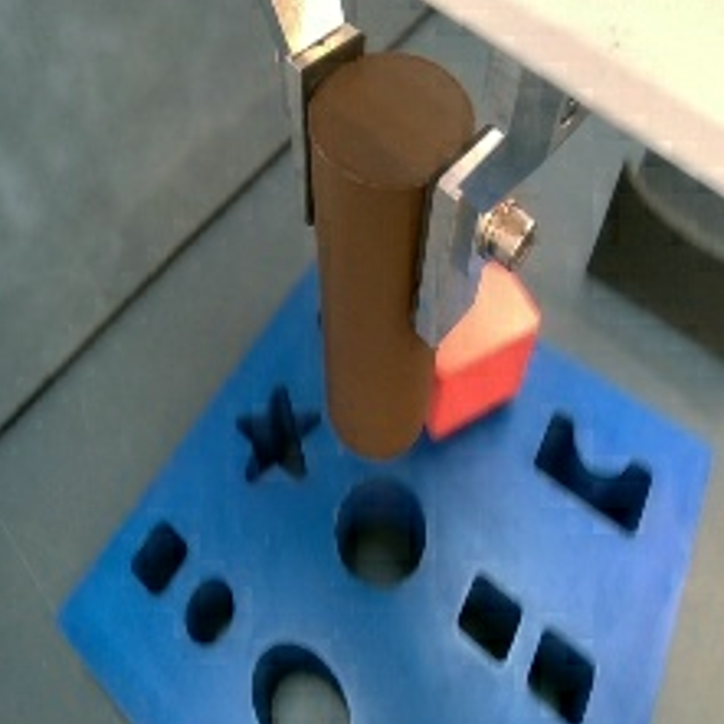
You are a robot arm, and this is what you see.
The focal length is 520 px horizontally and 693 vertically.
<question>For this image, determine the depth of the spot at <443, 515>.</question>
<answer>0.247 metres.</answer>
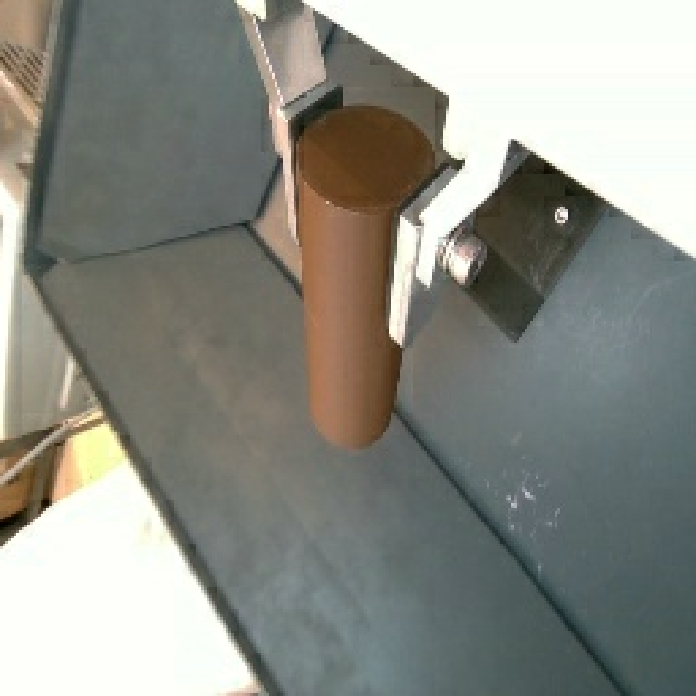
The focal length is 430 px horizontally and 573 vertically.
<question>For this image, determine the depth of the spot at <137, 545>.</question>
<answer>0.374 metres.</answer>
